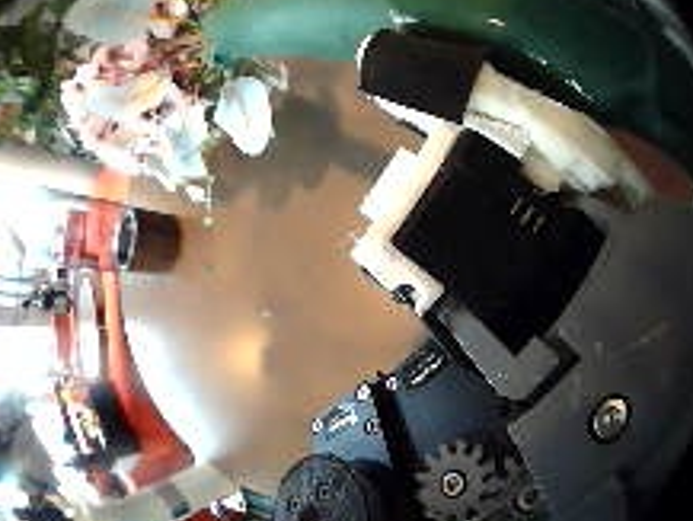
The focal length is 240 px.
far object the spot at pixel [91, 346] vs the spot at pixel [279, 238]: the spot at pixel [91, 346]
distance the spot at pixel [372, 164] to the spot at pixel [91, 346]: 254.4cm
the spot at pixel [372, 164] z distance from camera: 24.3cm
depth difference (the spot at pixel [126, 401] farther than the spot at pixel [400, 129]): 45.5cm
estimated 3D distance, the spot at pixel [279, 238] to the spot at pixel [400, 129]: 18.3cm
